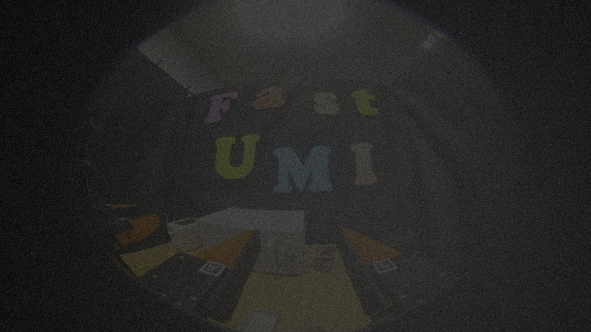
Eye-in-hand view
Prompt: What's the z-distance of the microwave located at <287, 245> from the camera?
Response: 0.42 m

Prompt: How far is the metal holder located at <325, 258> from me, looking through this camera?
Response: 0.47 m

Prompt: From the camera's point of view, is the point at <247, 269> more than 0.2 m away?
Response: no

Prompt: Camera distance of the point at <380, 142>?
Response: 0.85 m

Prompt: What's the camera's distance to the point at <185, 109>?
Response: 0.96 m

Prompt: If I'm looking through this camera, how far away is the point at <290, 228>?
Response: 0.44 m

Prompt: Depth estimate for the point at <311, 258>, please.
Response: 0.57 m

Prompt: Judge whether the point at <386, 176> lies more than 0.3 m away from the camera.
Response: yes

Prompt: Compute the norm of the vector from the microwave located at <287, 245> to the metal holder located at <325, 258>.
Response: 0.19 m

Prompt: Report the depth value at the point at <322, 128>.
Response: 0.90 m

